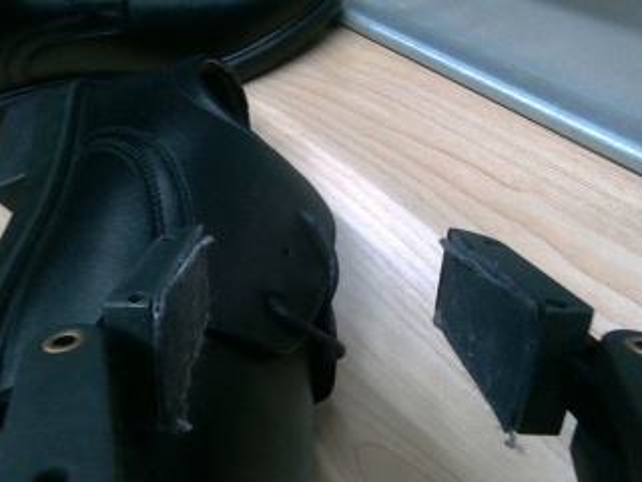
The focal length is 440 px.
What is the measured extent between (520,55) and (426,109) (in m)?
0.062

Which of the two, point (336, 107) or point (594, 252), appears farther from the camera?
point (336, 107)

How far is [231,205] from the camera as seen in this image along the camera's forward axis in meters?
0.124

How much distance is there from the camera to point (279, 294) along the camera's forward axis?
124 millimetres

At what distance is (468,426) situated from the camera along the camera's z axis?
0.158 metres

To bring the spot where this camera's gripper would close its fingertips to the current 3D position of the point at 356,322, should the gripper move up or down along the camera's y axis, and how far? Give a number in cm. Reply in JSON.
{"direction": "down", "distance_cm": 2.7}

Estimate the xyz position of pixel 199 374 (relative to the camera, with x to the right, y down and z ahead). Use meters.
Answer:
(-0.026, 0.029, 0.093)

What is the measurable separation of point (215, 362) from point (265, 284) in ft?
0.098

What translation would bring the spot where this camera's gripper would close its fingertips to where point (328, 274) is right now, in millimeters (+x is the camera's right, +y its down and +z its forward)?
(4, 5, 40)

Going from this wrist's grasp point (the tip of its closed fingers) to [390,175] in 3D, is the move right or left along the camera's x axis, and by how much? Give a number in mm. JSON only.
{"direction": "right", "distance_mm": 36}

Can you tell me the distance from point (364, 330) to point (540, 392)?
0.114 m

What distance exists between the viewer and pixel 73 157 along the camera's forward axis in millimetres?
131

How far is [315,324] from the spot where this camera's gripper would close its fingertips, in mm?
34

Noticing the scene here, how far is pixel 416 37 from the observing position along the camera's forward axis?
0.266 meters

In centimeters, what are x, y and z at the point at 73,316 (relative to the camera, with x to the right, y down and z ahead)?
(-5.4, 1.6, 9.0)

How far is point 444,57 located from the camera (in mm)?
252

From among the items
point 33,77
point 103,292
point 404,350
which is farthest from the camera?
point 33,77

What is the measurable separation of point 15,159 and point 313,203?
0.360 feet

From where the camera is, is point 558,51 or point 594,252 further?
point 558,51

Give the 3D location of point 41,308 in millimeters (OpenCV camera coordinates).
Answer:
(-64, 16, 94)

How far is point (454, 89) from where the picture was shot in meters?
0.248

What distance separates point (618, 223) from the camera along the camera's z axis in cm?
19.3

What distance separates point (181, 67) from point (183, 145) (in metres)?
0.057

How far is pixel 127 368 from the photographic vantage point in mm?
66

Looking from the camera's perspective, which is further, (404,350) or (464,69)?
(464,69)

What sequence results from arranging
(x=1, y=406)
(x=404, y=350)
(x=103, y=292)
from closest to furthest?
(x=1, y=406) → (x=103, y=292) → (x=404, y=350)

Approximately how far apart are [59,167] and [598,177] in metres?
0.219
